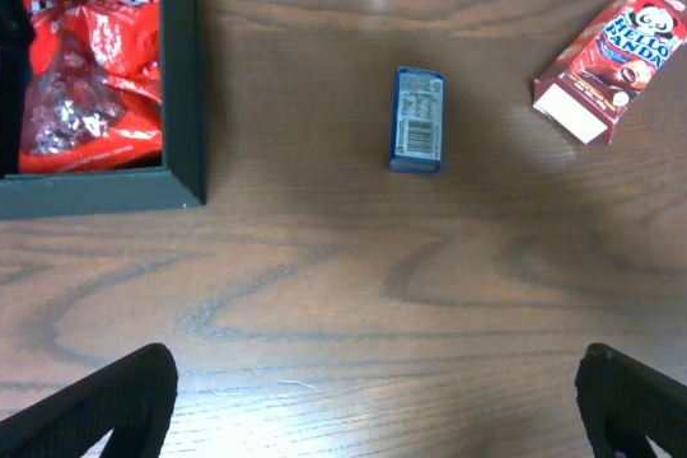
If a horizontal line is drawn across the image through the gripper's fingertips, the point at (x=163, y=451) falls below it.
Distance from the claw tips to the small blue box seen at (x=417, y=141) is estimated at 23.6 cm.
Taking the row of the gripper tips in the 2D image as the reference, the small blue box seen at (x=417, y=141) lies above it.
